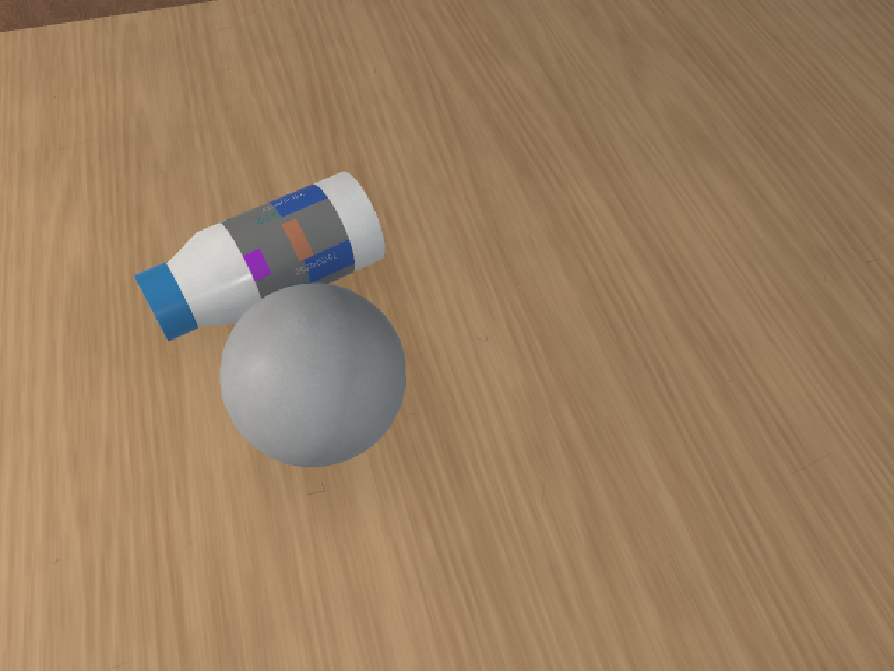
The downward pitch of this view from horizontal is 55°.
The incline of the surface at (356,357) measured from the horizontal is 37°.
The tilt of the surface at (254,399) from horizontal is 53°.
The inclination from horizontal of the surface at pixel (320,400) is 50°.
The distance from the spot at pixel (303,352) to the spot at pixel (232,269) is 7.4 centimeters.
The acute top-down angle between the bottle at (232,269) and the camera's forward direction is 56°.
